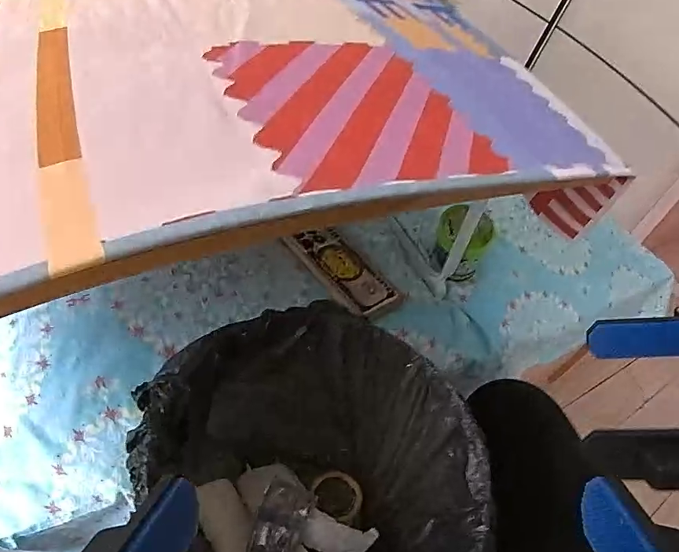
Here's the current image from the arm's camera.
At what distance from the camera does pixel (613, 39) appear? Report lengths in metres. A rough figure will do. Roughly 1.48 metres from the viewpoint.
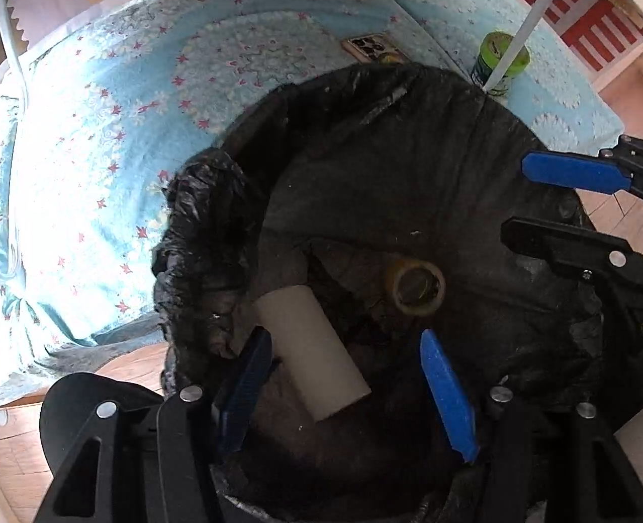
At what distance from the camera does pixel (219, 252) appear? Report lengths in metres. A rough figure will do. Roughly 0.11 metres from the viewpoint.
